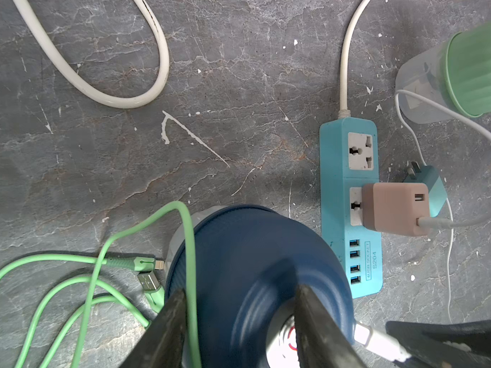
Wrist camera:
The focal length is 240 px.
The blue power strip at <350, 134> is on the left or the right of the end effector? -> right
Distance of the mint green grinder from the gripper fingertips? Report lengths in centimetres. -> 29.9 centimetres
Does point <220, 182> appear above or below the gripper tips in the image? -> above
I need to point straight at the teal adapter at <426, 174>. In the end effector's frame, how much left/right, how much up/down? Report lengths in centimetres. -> 22.0 centimetres to the right and 4.8 centimetres down
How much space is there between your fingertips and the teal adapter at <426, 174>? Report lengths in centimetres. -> 29.3 centimetres
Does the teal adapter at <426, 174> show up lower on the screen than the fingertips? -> no
